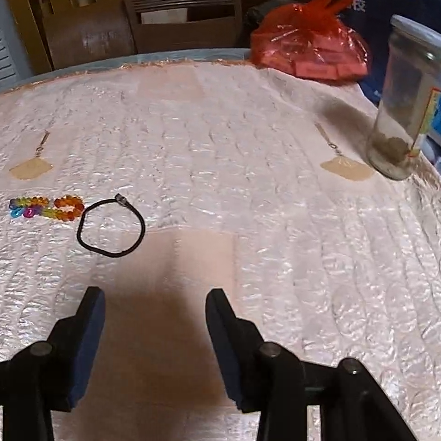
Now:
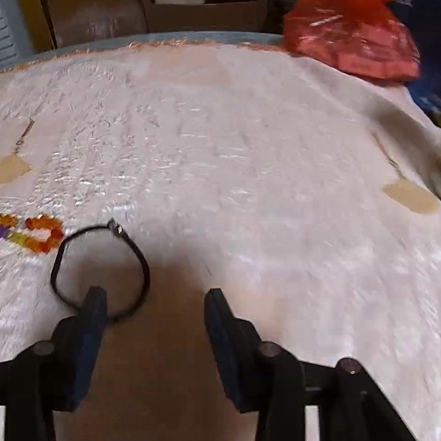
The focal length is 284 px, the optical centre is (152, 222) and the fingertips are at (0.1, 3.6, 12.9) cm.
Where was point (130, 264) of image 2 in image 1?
[132, 221]
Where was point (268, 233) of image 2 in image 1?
[226, 197]
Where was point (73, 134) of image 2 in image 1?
[83, 141]
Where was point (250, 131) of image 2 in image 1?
[216, 132]
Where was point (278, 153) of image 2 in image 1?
[236, 146]
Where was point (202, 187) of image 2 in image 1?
[180, 171]
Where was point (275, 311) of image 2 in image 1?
[229, 244]
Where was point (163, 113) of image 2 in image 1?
[151, 122]
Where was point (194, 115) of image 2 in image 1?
[175, 123]
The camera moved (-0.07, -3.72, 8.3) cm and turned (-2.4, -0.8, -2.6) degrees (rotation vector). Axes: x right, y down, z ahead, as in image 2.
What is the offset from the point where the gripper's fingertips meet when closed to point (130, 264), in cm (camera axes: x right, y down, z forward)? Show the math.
Same point in image 1: (132, 221)
Lens distortion: small
Without the rotation = (132, 221) rotated by (2.4, 0.8, 2.6) degrees = (136, 208)
Shift in y = 208 - 264 = -56 px
Pixels from centre = 208 - 222 = -14 px
Depth = (focal length * move down - pixels from centre * move ahead) / shift = (284 * (-3.72) - (-14) * 8.3) / (-56) = (-1056.48 - (-116.2)) / (-56) = -940.28 / (-56) = 16.8 cm
Right of the camera = (x - centre x) * depth / focal length = (130 - 152) * 16.8 / 284 = -1.3 cm
Down from the camera = (y - centre y) * depth / focal length = (264 - 222) * 16.8 / 284 = 2.5 cm
Offset = (right, down, depth) - fingertips = (-1.3, 2.5, 16.8) - (0.1, 3.6, 12.9) = (-1.4, -1.1, 3.9) cm
Would closing now pinch that exact spot? no
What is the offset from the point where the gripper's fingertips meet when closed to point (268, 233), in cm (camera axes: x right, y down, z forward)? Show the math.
Same point in image 1: (226, 197)
Lens distortion: small
Without the rotation = (226, 197) rotated by (2.4, 0.8, 2.6) degrees = (232, 188)
Shift in y = 188 - 233 = -45 px
Pixels from centre = 188 - 222 = -34 px
Depth = (focal length * move down - pixels from centre * move ahead) / shift = (284 * (-3.72) - (-34) * 8.3) / (-45) = (-1056.48 - (-282.2)) / (-45) = -774.28 / (-45) = 17.2 cm
Right of the camera ≈ 7.6 cm
Down from the camera ≈ 0.7 cm
Offset = (right, down, depth) - fingertips = (7.6, 0.7, 17.2) - (0.1, 3.6, 12.9) = (7.5, -2.9, 4.3) cm
Would closing now pinch that exact spot? no
